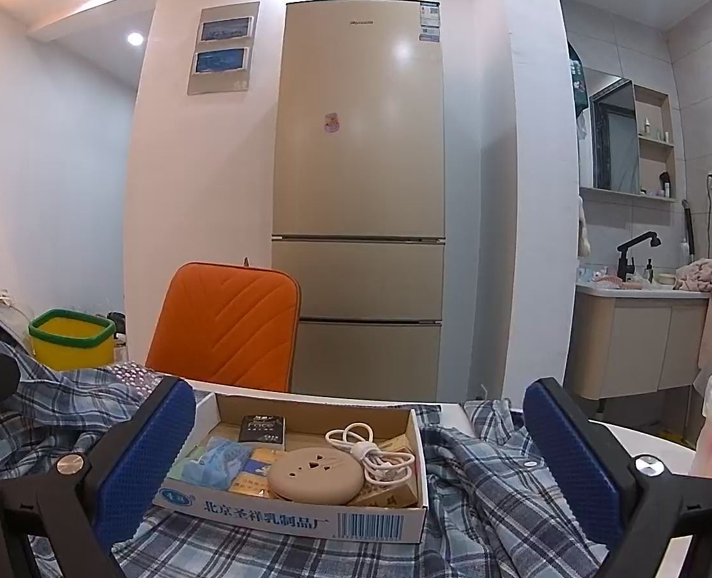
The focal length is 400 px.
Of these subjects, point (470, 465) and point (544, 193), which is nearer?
point (470, 465)

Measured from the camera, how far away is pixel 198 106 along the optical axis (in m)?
1.64

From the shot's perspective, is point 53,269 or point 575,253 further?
point 53,269

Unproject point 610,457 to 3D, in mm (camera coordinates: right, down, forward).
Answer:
(54, 37, 66)

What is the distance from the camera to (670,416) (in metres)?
1.58

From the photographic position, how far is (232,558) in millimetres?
238

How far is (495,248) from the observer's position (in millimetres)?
1433

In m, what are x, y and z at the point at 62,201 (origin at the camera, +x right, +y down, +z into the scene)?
(-2.301, -0.640, 2.424)

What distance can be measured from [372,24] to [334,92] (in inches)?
11.08

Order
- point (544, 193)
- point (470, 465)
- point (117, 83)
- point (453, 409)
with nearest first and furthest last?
point (470, 465)
point (453, 409)
point (544, 193)
point (117, 83)

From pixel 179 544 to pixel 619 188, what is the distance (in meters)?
2.04

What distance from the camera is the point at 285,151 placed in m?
1.15

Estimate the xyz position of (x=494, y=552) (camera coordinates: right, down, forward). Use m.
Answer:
(0.105, 0.204, 0.242)

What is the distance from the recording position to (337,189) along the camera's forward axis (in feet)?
3.80

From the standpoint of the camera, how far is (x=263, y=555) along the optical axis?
0.810ft

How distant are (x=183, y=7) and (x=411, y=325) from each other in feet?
6.50

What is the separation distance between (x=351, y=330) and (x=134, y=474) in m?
1.14

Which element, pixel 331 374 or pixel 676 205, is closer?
pixel 331 374

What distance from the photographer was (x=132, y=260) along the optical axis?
1.75 m

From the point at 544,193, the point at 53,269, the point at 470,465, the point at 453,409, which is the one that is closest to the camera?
the point at 470,465

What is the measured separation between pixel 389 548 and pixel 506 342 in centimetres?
113.2

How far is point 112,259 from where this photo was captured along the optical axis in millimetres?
3063

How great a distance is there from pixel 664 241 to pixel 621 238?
30.4cm
